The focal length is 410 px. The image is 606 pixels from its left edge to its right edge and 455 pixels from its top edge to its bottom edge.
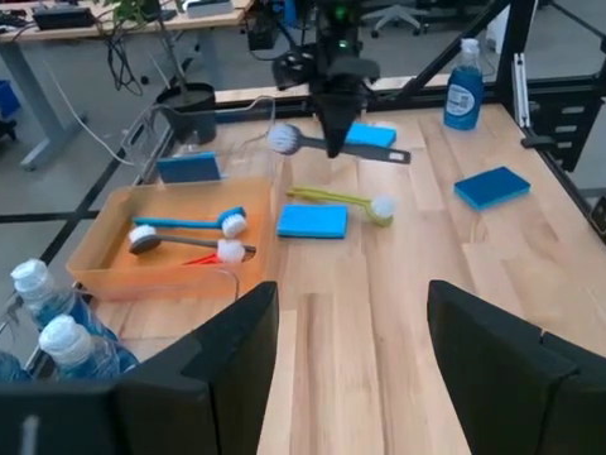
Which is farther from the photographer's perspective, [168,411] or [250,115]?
[250,115]

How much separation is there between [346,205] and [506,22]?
0.534m

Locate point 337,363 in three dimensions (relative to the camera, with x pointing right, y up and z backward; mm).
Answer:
(40, -154, -462)

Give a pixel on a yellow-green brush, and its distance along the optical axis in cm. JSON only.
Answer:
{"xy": [335, 200], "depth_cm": 67.2}

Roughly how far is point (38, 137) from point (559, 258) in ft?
10.884

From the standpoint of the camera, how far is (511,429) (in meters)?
0.067

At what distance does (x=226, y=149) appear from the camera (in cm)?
85.5

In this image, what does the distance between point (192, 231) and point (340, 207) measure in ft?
0.786

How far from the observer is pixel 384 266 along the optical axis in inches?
22.29

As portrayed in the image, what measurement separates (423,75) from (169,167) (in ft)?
1.867

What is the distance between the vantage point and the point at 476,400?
0.255 feet

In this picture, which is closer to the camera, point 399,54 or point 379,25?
point 399,54

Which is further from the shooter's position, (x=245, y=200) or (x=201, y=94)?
(x=201, y=94)

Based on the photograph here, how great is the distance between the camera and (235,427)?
6.9 centimetres

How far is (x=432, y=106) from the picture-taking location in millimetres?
905

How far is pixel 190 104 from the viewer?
814mm

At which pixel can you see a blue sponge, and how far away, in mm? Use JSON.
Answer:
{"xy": [314, 221], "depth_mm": 631}

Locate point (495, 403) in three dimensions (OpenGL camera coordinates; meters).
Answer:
(0.034, -0.032, -0.071)

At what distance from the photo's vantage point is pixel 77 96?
11.151ft

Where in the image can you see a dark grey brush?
(370, 152)
